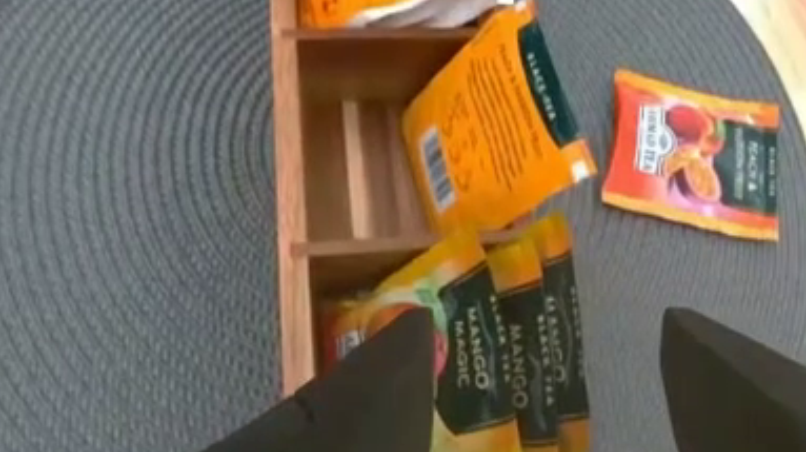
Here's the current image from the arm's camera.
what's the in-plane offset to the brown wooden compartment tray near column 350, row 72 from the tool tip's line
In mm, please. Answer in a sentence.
To line the gripper up with the brown wooden compartment tray near column 350, row 72, it should move 62 millimeters to the left and 19 millimeters up.
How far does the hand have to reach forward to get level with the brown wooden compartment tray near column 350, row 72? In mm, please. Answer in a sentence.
The gripper's remaining advance to be level with the brown wooden compartment tray near column 350, row 72 is 155 millimeters.
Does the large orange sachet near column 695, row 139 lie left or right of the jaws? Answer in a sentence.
Aligning the TCP with the large orange sachet near column 695, row 139 requires a shift to the right.
